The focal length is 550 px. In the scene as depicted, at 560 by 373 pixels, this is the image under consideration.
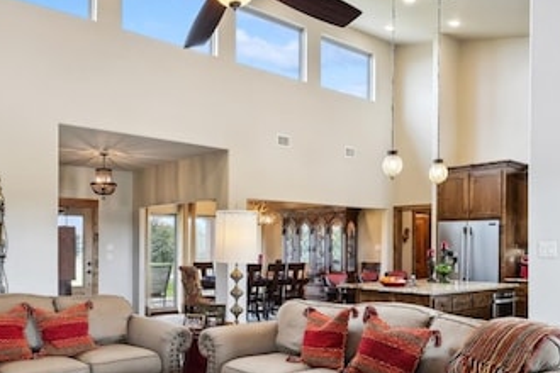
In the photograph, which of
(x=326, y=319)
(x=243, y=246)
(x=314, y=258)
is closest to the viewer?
(x=326, y=319)

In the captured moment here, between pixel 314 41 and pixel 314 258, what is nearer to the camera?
pixel 314 41

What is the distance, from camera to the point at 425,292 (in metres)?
5.71

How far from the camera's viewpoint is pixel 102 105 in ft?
19.6

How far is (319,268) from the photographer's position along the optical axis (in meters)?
12.1

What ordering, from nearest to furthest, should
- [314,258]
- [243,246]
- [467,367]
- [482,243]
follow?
[467,367] < [243,246] < [482,243] < [314,258]

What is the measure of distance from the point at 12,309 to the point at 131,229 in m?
5.30

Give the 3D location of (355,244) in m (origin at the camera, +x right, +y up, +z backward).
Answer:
(1.39, -1.15, -10.67)

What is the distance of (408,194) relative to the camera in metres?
10.0

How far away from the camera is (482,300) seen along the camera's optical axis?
21.9 ft

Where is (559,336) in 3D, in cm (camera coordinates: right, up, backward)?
(146, -81, -307)

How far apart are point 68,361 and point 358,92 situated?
288 inches

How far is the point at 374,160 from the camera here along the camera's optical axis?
32.1ft

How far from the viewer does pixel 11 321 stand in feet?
11.9

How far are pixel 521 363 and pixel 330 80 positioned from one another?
6767 millimetres

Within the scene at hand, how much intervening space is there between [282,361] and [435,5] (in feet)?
20.5

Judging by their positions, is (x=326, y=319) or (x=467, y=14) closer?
(x=326, y=319)

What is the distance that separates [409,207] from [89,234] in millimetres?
5529

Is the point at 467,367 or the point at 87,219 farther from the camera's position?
the point at 87,219

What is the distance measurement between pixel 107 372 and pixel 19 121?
9.65ft

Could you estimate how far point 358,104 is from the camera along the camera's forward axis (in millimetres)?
9563

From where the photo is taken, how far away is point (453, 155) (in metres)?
9.80

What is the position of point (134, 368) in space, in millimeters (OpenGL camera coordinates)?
(-1074, -1353, -3832)
